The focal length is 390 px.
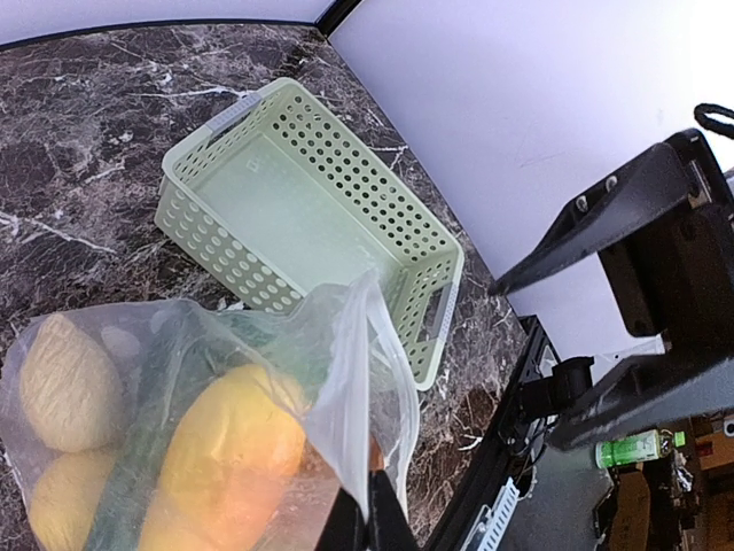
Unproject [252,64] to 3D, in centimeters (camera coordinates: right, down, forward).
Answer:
(-14.7, -29.7, 48.5)

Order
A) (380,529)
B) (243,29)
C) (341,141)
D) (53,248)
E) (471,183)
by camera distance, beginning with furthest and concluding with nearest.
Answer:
1. (471,183)
2. (243,29)
3. (341,141)
4. (53,248)
5. (380,529)

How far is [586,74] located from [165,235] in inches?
25.18

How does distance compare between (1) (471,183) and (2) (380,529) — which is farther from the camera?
(1) (471,183)

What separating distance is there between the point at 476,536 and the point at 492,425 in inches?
6.46

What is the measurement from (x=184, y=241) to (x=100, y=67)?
0.24 meters

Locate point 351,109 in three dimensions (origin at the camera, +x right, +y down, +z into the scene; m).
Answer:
(-0.009, -0.268, 0.593)

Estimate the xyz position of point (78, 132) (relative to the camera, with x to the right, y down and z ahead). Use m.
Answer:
(-0.264, -0.137, 0.291)

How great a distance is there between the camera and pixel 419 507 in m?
0.38

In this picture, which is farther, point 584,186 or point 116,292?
point 584,186

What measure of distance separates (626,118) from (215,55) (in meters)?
0.63

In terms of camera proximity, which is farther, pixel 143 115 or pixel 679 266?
pixel 143 115

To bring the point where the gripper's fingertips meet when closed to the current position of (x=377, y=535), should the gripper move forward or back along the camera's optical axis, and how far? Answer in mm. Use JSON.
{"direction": "back", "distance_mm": 29}

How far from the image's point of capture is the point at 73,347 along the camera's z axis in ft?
0.70

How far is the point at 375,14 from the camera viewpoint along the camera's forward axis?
25.29 inches

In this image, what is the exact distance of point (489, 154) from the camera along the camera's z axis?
65.8cm

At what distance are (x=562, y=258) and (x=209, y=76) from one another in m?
0.47

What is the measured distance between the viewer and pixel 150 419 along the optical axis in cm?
24.9

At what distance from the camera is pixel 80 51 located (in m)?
0.31

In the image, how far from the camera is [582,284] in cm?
66.3

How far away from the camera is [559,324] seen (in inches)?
28.49

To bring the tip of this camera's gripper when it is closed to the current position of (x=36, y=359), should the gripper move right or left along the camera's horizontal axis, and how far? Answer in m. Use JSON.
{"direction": "left", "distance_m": 0.215}

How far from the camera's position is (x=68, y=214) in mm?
266

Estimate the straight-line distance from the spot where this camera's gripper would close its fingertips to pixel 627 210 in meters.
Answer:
0.11

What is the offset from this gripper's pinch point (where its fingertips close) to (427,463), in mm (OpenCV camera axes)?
(78, 159, 321)

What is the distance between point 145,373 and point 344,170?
30.4cm

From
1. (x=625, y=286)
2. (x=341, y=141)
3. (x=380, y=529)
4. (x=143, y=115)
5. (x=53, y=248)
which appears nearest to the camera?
(x=380, y=529)
